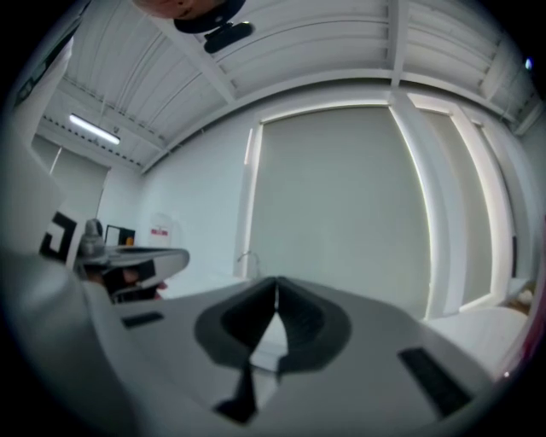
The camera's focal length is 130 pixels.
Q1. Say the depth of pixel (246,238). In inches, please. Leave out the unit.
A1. 44.2

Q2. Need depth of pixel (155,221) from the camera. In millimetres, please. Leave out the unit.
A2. 1198

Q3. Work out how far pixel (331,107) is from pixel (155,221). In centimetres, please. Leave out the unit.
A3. 237.8

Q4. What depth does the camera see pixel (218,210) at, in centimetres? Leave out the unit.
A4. 115.5

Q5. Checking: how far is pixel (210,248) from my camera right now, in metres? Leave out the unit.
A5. 1.104

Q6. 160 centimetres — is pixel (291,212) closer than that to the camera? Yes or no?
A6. Yes

